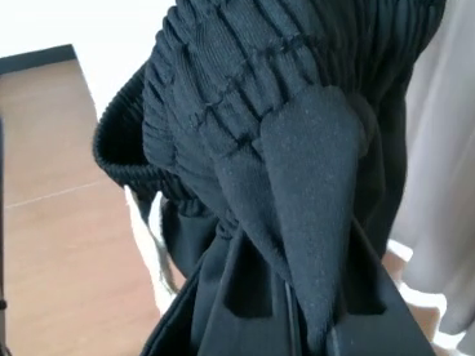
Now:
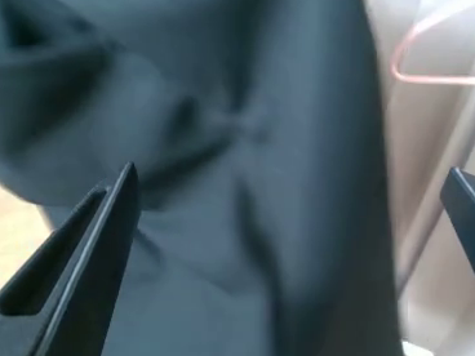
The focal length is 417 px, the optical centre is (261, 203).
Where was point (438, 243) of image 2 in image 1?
out of view
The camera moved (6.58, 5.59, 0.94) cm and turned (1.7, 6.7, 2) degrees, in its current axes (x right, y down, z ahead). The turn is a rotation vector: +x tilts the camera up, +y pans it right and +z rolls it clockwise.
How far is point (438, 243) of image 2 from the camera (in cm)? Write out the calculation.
Same point in image 1: out of view, so can't triangulate
Estimated depth ≈ 87.9 cm
